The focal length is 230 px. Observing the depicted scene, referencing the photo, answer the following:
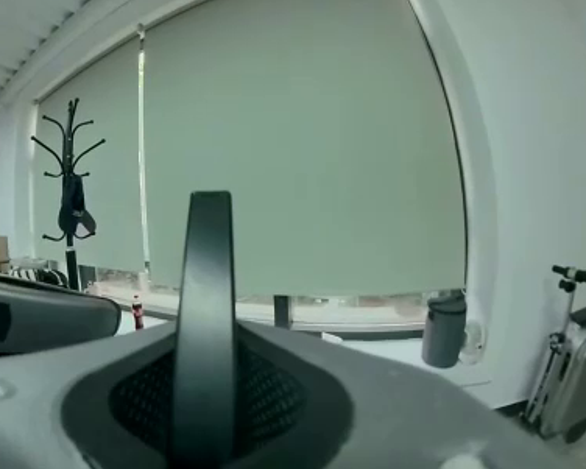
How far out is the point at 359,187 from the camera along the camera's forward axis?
1.16 meters

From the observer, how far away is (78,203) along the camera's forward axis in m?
0.81

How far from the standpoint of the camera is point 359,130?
1128 mm

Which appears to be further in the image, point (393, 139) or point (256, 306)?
point (256, 306)

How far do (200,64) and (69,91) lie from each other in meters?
1.56

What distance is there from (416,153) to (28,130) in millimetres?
3510

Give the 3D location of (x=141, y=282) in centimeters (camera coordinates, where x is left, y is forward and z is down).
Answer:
(117.4, 161.5, 43.0)

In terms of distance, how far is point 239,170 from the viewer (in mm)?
1213

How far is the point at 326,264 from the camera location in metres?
1.22

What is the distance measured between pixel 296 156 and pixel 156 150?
89.4cm

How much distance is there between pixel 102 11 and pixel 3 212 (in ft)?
8.03

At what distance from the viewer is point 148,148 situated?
125.8cm

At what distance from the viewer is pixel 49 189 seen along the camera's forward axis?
4.679ft

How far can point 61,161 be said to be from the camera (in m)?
0.77

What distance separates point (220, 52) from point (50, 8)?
1.71 metres

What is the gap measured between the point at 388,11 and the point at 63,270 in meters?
3.16

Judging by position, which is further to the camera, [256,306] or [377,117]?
[256,306]

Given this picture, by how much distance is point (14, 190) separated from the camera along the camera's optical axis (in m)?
1.29

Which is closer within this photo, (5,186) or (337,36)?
(337,36)

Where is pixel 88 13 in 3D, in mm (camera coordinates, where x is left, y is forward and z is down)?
(1467, 863, -1740)

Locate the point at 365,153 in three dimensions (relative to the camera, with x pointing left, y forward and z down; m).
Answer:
(-0.366, 1.140, -0.381)
